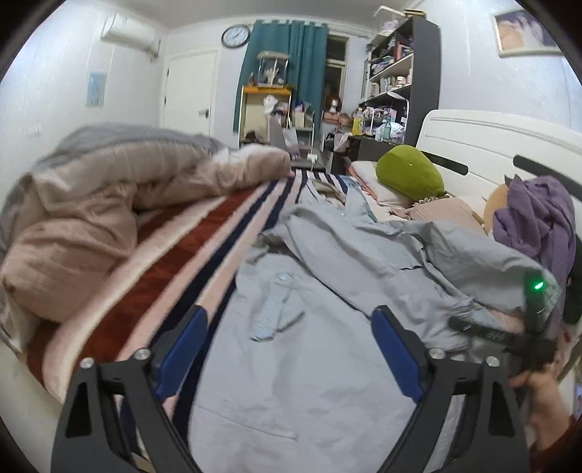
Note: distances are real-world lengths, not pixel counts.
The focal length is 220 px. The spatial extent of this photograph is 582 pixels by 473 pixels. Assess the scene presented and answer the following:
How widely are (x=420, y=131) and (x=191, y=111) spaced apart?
117.08 inches

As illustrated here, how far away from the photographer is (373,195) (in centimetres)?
100.0

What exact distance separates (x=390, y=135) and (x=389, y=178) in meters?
0.732

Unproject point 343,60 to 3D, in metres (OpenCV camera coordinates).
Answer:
(0.781, -2.606, 2.268)

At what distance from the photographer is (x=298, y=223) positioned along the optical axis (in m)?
0.473

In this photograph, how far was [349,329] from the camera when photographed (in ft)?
0.924

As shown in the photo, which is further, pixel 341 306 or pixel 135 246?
pixel 135 246

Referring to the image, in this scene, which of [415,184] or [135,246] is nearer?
[135,246]

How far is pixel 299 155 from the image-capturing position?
1.971m

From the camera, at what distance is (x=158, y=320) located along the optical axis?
28.1 cm

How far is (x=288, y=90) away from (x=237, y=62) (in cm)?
93.0

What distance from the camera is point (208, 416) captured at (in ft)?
0.520

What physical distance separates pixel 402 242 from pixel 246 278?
41.9 cm

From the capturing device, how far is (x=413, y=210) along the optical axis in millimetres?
746

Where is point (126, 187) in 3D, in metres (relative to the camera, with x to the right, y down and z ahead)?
(-0.362, -0.128, 0.390)

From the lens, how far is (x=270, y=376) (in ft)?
0.672

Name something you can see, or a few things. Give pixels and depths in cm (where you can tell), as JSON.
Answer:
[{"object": "curtain", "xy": [308, 67], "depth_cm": 222.4}, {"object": "white headboard", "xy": [491, 142]}, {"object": "large light grey-blue jacket", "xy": [320, 328], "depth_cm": 29.1}, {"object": "striped bed cover", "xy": [175, 247], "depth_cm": 45.8}, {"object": "purple garment", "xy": [535, 218]}, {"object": "green cushion", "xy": [407, 171], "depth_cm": 83.0}]

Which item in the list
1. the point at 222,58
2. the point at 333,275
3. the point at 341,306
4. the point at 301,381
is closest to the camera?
the point at 301,381
